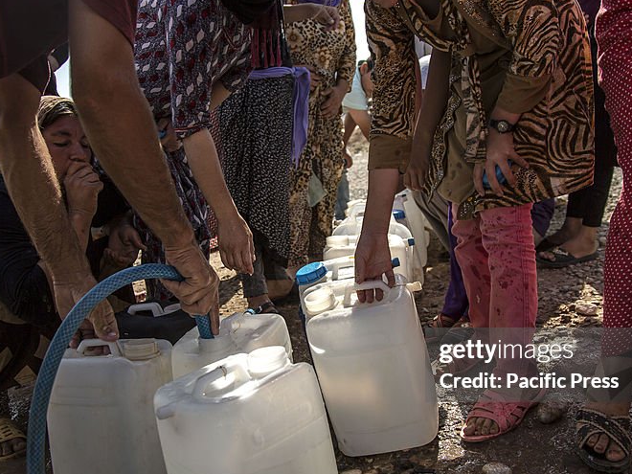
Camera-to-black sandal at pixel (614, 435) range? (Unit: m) roughly 1.84 m
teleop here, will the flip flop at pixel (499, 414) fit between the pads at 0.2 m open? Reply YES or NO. YES
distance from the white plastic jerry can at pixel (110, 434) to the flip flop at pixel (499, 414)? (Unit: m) roughly 0.86 m
